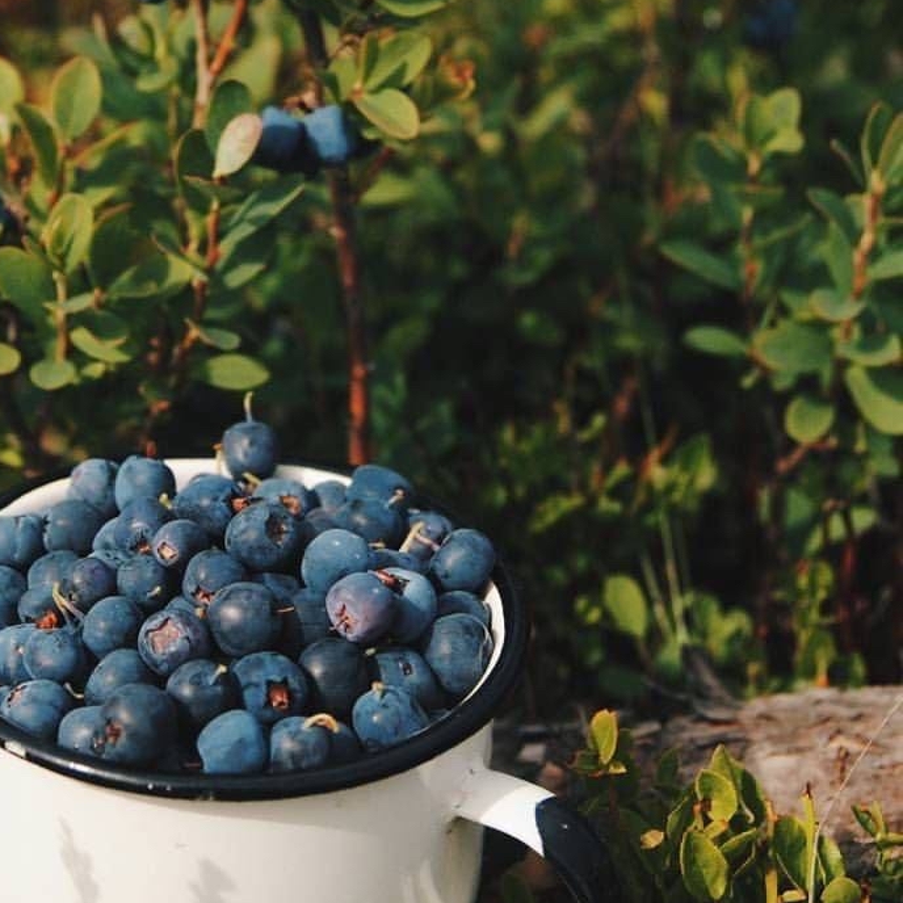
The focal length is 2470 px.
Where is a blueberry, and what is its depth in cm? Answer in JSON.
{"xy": [458, 652], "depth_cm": 36.0}
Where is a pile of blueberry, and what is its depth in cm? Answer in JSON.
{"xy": [225, 616], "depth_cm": 35.8}
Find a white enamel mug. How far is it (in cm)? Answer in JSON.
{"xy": [239, 862], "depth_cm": 34.1}
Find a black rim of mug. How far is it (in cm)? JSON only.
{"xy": [197, 781], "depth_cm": 33.4}
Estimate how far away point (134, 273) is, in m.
0.449
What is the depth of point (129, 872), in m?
0.344
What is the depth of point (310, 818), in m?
0.340
